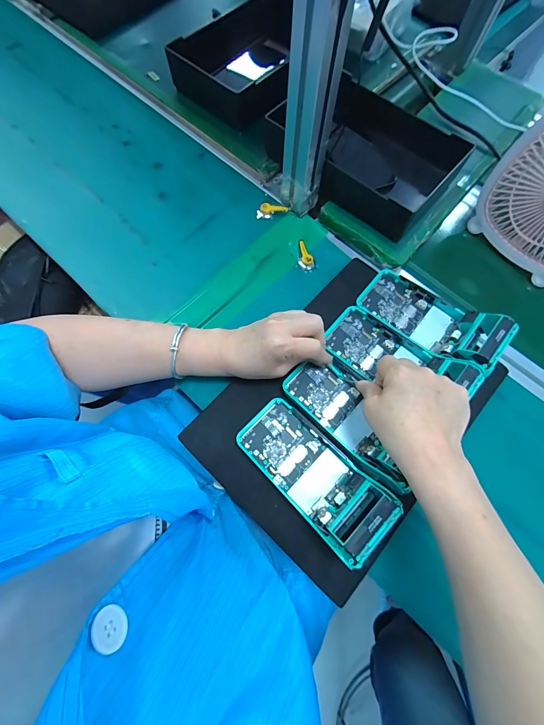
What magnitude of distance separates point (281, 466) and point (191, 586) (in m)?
0.16

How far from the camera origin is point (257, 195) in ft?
1.61

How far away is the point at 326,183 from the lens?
0.46m

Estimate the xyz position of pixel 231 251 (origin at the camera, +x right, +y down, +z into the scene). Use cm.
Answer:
(-6.0, -16.3, 45.9)

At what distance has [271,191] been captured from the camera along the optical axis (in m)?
0.49

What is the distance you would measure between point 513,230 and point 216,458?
0.52m

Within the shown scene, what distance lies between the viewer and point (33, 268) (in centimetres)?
54.0

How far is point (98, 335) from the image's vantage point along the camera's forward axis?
1.135 ft

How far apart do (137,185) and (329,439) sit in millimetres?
479

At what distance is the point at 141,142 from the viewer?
51.5 centimetres

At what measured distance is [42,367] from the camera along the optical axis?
0.30 metres

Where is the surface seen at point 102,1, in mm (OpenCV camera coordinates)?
(-339, -722, 627)

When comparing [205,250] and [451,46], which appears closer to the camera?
[205,250]

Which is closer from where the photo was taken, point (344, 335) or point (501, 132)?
point (344, 335)

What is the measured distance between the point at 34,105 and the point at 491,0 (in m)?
0.78

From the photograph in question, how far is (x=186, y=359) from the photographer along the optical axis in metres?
0.36

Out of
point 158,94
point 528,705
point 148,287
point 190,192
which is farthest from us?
point 158,94

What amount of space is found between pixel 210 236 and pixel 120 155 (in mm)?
220

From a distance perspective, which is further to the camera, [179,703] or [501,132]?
[501,132]

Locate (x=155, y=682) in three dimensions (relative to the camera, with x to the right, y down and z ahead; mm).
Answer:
(-61, 167, 163)

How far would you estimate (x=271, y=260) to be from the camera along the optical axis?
457mm

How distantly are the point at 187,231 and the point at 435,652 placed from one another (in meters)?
0.81

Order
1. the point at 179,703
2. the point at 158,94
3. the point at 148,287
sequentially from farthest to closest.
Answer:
the point at 158,94 → the point at 148,287 → the point at 179,703
